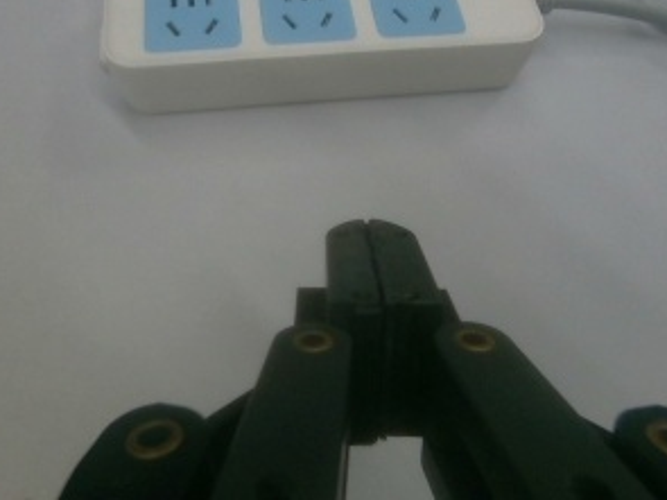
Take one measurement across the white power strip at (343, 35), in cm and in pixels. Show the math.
Real size ≈ 16.2 cm
Edge pixels: (102, 35), (539, 35)
Size in the image = 539 - 102 = 437 px
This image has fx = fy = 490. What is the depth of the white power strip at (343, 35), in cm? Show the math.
Distance from the camera = focal length * real size / size in the image = 490 * 16.2 / 437 = 18.2 cm
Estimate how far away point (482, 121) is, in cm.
20.7
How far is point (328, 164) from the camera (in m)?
0.193
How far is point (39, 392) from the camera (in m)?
0.154
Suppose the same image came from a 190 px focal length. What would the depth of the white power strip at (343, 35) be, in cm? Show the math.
Distance from the camera = focal length * real size / size in the image = 190 * 16.2 / 437 = 7.0 cm
